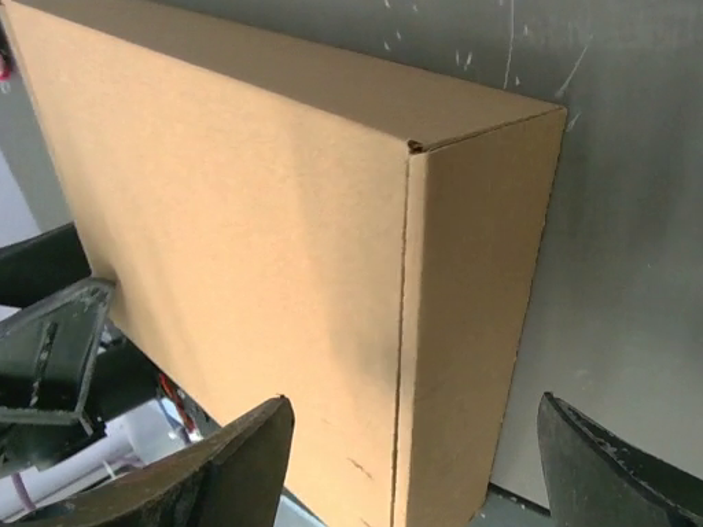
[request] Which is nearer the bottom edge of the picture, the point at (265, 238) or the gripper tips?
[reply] The gripper tips.
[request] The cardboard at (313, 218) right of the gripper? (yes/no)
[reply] No.
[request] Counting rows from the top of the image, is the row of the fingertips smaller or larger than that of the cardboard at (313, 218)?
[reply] Larger.
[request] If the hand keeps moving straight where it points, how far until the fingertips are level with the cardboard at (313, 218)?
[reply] 39 mm.
